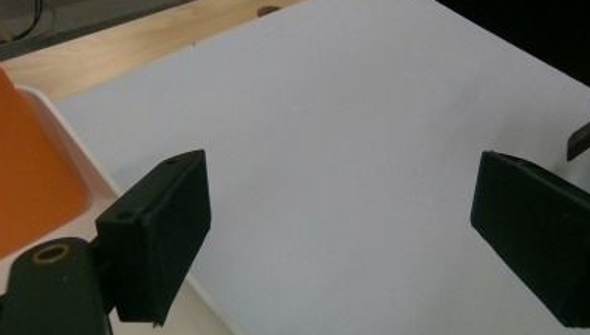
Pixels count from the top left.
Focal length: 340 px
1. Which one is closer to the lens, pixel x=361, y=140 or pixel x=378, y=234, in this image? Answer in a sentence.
Between pixel x=378, y=234 and pixel x=361, y=140, the nearer to the camera turns out to be pixel x=378, y=234.
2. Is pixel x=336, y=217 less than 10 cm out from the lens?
No.
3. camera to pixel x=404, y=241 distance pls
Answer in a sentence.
The depth at pixel x=404, y=241 is 28.2 cm.
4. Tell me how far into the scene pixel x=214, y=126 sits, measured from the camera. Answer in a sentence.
Pixel x=214, y=126 has a depth from the camera of 32.3 cm.
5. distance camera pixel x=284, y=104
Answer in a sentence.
Pixel x=284, y=104 sits 35.4 cm from the camera.
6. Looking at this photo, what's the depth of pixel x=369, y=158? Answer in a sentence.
Relative to the camera, pixel x=369, y=158 sits at a depth of 32.9 cm.
